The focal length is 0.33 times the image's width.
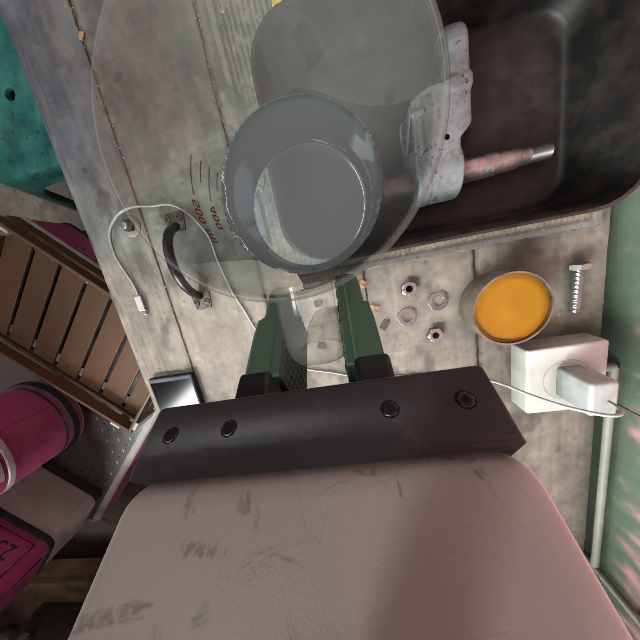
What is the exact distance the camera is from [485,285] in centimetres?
25.8

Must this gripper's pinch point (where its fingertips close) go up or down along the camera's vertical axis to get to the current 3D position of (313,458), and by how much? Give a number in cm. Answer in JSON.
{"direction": "down", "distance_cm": 3.9}

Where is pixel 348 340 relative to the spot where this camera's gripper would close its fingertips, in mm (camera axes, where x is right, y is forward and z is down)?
(11, -44, 14)

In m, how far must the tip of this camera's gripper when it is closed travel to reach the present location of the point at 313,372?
0.221

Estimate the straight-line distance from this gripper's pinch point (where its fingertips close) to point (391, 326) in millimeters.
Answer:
203

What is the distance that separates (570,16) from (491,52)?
6.1 centimetres

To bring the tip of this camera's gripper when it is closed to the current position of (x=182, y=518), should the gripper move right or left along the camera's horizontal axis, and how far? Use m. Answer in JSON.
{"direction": "left", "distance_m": 0.030}

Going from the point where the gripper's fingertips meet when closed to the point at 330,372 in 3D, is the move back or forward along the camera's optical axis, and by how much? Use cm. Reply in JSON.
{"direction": "forward", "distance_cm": 20.0}

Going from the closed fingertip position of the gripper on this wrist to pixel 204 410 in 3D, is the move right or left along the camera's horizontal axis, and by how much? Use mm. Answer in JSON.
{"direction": "left", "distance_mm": 34}

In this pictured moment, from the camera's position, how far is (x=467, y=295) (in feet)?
0.918

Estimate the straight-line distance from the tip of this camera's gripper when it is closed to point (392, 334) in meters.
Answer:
0.207

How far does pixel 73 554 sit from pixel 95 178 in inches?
79.07

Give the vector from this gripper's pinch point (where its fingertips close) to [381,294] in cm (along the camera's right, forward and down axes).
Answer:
(7.8, 17.1, -2.6)

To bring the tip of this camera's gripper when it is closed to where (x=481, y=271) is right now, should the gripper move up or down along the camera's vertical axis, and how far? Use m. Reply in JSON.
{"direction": "up", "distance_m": 0.051}

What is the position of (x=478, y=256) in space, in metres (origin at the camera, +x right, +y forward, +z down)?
(0.186, 0.281, -0.075)

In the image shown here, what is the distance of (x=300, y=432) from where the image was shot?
60mm

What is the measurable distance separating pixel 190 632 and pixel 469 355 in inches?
13.65

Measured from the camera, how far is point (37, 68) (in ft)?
0.904

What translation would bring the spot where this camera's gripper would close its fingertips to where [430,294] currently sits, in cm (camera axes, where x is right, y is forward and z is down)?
(13.7, 16.6, -2.5)

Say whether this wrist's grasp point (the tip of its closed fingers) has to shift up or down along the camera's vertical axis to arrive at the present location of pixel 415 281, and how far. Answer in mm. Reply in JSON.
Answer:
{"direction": "up", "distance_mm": 41}
